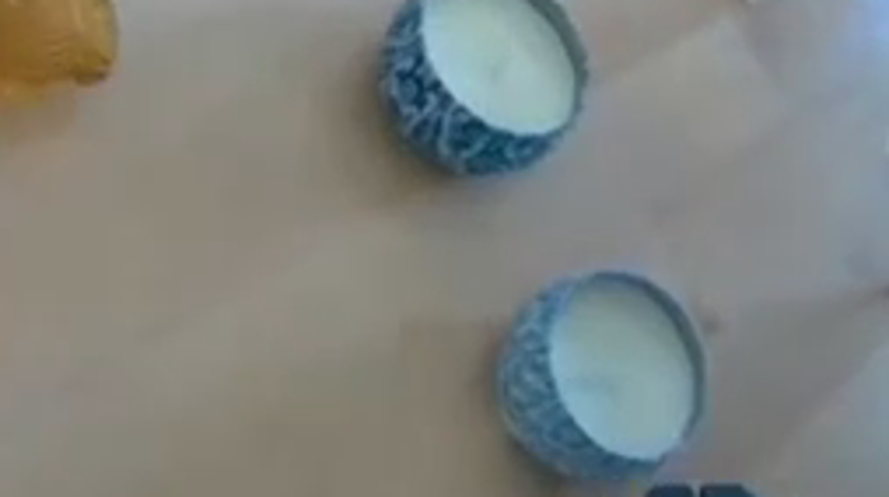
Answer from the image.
Along the camera's viewing axis, the blue-patterned holder at column 484, row 152 is 335 mm out.
The real-world width of the blue-patterned holder at column 484, row 152 is close to 59 mm.
